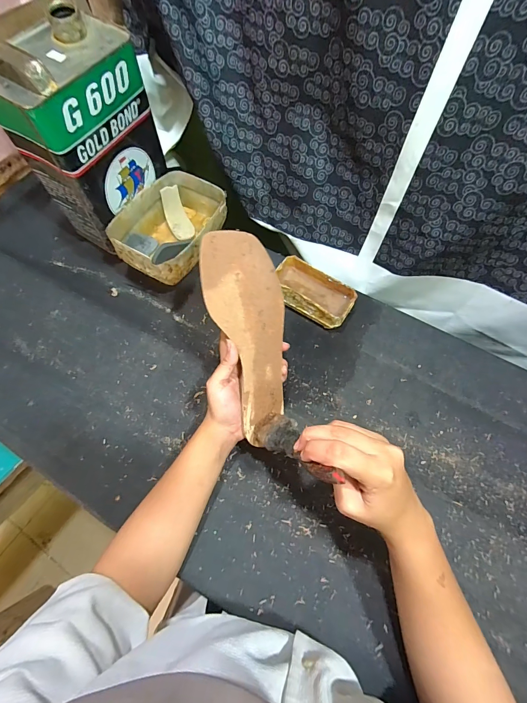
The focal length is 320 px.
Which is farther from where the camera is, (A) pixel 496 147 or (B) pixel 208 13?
(B) pixel 208 13

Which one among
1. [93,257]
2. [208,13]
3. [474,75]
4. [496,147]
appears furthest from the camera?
[93,257]

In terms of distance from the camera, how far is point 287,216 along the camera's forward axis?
1.998 ft

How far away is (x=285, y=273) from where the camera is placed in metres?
0.53

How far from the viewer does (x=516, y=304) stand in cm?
60.2

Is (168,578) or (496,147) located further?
(496,147)

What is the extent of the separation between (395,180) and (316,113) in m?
0.16

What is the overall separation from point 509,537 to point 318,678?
0.998 feet

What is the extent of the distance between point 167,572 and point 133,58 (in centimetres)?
58.6

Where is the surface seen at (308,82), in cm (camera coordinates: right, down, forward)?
(6.5, -39.3, 47.3)

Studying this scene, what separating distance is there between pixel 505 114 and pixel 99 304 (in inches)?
23.66

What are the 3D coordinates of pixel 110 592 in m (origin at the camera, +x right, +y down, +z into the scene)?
(-0.136, 0.214, 0.287)

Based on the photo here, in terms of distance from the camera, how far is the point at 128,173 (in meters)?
0.47

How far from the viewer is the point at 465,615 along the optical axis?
10.69 inches

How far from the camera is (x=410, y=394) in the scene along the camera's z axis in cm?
47.6

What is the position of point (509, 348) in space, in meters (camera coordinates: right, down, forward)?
(0.529, -0.006, 0.695)

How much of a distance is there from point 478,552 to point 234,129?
0.70 m

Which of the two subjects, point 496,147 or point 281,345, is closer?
point 281,345

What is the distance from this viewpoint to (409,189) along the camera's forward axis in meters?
0.49

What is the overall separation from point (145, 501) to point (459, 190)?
0.58m

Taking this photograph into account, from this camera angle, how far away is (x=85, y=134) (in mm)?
387

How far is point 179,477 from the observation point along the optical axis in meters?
0.34

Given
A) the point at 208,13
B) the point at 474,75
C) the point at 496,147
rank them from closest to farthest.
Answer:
the point at 474,75 → the point at 496,147 → the point at 208,13
